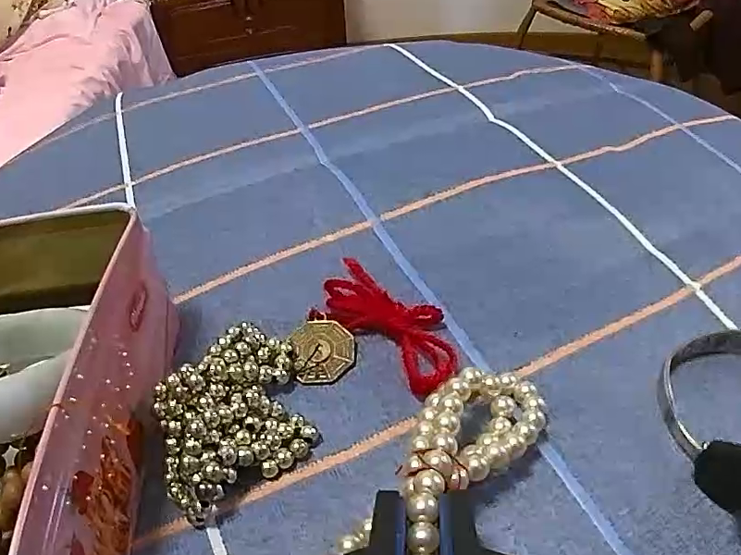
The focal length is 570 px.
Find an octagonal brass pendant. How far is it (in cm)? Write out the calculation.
Pixel: (323, 351)
Endpoints: (291, 356), (356, 340)
Apparent span = √((356 - 291)² + (356 - 340)²) = 67 px
True span ≈ 2.1 cm
Depth = focal length × true span / apparent span = 570 × 2.1 / 67 = 17.9 cm
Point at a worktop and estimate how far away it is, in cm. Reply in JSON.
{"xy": [502, 168], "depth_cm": 24.2}
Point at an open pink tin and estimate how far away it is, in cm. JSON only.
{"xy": [76, 491], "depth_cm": 11.0}
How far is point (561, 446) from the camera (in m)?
0.155
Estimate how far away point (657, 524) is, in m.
0.137
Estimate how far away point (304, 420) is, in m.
0.159
